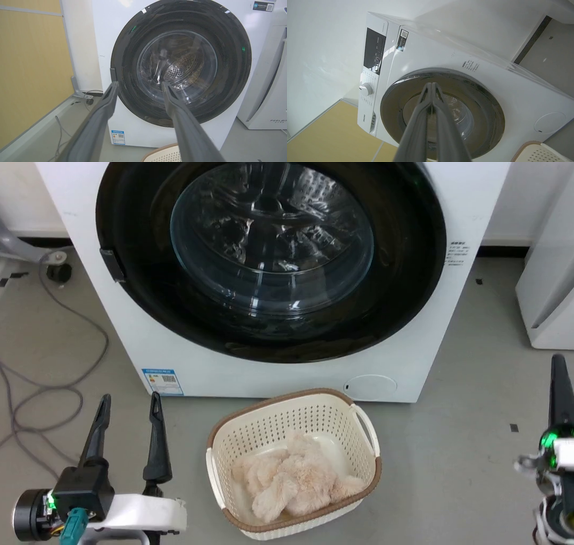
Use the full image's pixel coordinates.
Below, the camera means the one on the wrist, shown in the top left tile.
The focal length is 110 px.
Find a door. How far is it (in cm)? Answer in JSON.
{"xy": [228, 74], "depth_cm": 37.9}
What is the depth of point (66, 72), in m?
0.97
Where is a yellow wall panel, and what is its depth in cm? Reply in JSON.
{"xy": [28, 67], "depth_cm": 65.9}
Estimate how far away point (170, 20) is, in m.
0.34
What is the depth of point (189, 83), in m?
0.48
